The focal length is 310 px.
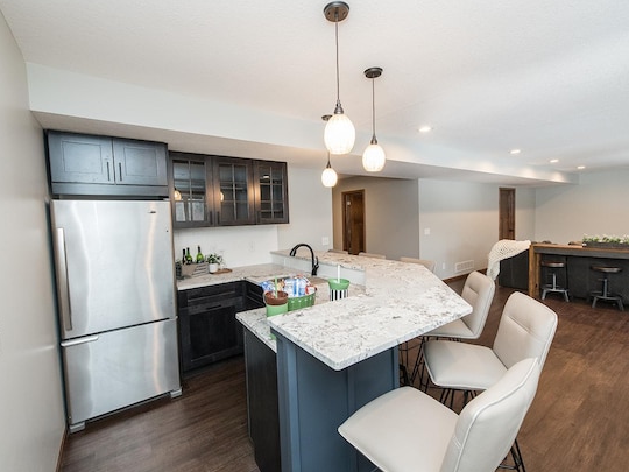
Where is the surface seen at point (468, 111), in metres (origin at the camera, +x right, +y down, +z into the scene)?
(1.45, -1.17, 2.94)

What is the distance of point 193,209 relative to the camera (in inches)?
125

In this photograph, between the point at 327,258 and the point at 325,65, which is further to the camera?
the point at 327,258

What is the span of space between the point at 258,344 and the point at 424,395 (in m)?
0.85

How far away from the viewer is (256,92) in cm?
236

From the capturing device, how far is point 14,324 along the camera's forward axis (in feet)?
4.27

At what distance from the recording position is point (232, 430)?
221cm

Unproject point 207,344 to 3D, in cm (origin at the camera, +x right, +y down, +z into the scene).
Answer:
(-105, 107, 304)

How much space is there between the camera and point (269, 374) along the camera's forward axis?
156cm

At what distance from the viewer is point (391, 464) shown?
1.05 m

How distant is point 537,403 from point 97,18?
12.3 ft

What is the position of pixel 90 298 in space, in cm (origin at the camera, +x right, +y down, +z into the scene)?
(-166, 46, 227)

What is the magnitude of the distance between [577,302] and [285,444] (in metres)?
5.66

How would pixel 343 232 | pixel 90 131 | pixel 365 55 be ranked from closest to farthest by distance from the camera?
1. pixel 365 55
2. pixel 90 131
3. pixel 343 232

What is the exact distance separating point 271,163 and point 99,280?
2088mm

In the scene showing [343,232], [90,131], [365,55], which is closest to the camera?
[365,55]

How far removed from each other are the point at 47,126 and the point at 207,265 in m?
1.84

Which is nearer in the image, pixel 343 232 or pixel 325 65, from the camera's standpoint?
pixel 325 65

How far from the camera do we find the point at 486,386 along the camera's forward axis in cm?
157

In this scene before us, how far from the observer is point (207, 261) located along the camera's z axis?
355cm

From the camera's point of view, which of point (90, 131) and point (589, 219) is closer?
point (90, 131)

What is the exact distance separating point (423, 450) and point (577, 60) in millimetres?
2500

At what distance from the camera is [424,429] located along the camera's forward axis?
1.18m
